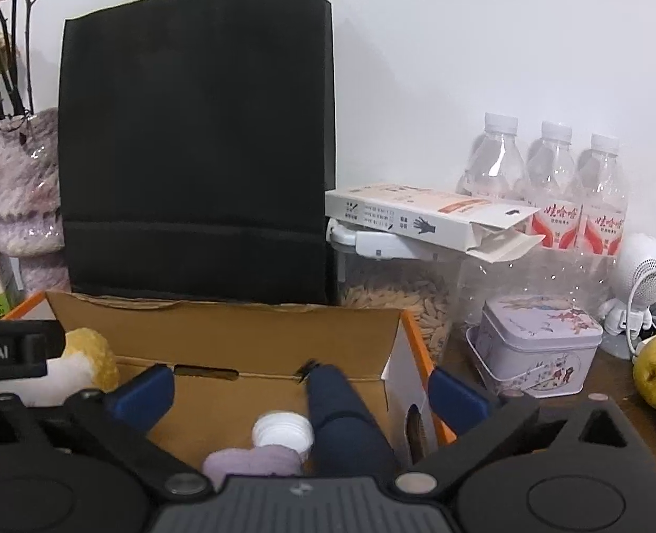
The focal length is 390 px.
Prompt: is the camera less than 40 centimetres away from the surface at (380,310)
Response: Yes.

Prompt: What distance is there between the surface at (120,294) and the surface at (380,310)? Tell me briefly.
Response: Roughly 23.4 centimetres.

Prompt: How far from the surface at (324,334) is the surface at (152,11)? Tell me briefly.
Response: Roughly 30.0 centimetres.

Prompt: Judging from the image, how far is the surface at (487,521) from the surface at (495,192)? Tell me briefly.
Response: ~33.9 centimetres

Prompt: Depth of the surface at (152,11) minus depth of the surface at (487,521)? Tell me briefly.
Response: 20.1 centimetres behind.

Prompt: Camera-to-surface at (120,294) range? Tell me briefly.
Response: I'd say 32.6 centimetres.

